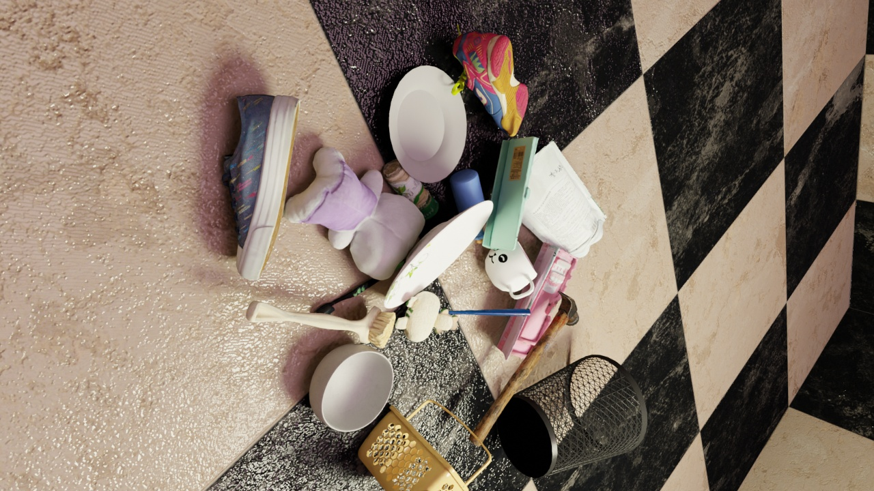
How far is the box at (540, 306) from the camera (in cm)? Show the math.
Opposite edges: (556, 247), (506, 359)
Actual span across the line of sight: about 23.6 cm
Span in the image = sqrt((556 - 506)^2 + (359 - 247)^2) = 123 px
Focal length: about 630 px
Depth = focal length * actual span / span in the image = 630 * 23.6 / 123 = 120.9 cm
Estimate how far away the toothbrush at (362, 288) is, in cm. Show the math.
Opposite edges: (315, 312), (404, 263)
Actual span across the line of sight: about 15.8 cm
Span in the image = sqrt((404 - 315)^2 + (312 - 263)^2) = 102 px
Depth = focal length * actual span / span in the image = 630 * 15.8 / 102 = 97.6 cm
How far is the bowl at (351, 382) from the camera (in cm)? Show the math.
Opposite edges: (351, 344), (351, 432)
Actual span across the line of sight: about 13.5 cm
Span in the image = 432 - 344 = 88 px
Depth = focal length * actual span / span in the image = 630 * 13.5 / 88 = 96.6 cm
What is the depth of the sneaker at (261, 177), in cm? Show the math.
Opposite edges: (268, 95), (242, 277)
Actual span across the line of sight: about 22.9 cm
Span in the image = sqrt((268 - 242)^2 + (277 - 95)^2) = 184 px
Depth = focal length * actual span / span in the image = 630 * 22.9 / 184 = 78.4 cm
